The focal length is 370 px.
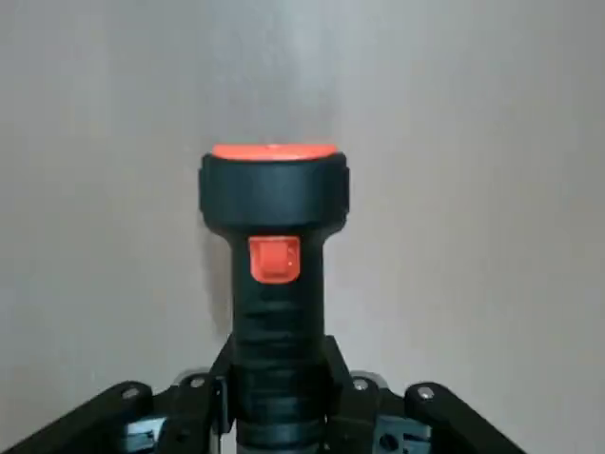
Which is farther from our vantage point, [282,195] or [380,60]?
[380,60]

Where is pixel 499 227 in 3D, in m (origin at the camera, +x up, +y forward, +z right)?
(0.000, 0.263, 0.142)

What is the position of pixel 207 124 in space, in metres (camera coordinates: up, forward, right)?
(0.066, 0.237, -0.061)

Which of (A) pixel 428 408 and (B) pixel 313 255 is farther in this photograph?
(B) pixel 313 255

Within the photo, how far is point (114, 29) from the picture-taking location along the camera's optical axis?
0.23 meters

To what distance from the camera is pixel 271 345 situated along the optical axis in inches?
4.63

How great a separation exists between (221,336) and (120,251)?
90mm

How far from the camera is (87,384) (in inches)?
10.26

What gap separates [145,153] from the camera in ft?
0.78

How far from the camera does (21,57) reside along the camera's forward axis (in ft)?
0.73

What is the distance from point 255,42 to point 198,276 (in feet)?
0.51

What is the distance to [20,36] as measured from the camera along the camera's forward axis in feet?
0.73

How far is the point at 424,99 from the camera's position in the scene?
0.804 ft

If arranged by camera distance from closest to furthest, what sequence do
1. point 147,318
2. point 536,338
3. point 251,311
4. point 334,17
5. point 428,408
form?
point 428,408 → point 251,311 → point 334,17 → point 147,318 → point 536,338

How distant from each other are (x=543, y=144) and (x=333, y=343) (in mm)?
220

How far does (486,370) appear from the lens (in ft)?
0.92

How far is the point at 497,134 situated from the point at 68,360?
1.107ft
